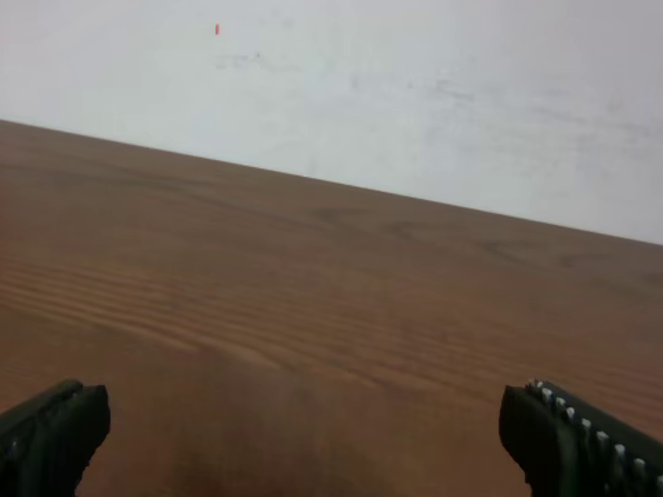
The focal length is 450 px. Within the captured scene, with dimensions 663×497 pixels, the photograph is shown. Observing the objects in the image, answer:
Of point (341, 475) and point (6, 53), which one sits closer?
point (341, 475)

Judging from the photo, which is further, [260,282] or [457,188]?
[457,188]

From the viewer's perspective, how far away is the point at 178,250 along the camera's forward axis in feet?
1.383

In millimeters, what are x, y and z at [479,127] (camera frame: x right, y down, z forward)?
(186, -152, 575)

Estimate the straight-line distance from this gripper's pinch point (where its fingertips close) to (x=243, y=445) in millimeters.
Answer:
195

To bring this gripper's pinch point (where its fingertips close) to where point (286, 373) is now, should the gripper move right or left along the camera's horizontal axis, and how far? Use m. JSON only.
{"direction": "left", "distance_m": 0.026}

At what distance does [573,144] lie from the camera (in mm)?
577

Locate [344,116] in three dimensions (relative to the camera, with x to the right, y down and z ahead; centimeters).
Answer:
(1.6, -17.0, 58.0)

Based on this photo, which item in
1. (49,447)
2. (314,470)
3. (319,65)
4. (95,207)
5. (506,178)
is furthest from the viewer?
(506,178)

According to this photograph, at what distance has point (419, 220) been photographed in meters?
0.568

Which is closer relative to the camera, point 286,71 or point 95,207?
point 95,207

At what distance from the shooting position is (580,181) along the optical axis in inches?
23.67

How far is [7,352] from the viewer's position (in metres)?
0.287

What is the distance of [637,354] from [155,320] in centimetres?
41.8

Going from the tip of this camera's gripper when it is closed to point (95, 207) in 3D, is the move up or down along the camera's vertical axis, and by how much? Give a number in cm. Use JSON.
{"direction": "up", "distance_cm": 7.7}

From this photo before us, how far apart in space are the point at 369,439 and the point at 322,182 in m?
0.396

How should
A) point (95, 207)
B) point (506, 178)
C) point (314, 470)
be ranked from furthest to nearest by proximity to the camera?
point (506, 178) → point (95, 207) → point (314, 470)

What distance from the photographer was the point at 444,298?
17.03 inches

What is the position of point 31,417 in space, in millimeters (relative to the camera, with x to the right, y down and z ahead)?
(-50, 28, 71)

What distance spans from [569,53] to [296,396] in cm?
49.1

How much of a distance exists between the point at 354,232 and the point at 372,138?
151mm

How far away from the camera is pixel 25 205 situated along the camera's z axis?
441 millimetres

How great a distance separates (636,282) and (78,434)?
59.9 cm

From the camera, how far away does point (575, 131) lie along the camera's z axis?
0.569 meters

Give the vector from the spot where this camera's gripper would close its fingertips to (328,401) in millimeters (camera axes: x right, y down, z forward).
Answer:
(4, 70, 210)

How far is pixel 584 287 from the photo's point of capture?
1.636 feet

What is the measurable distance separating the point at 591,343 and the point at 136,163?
54.9 cm
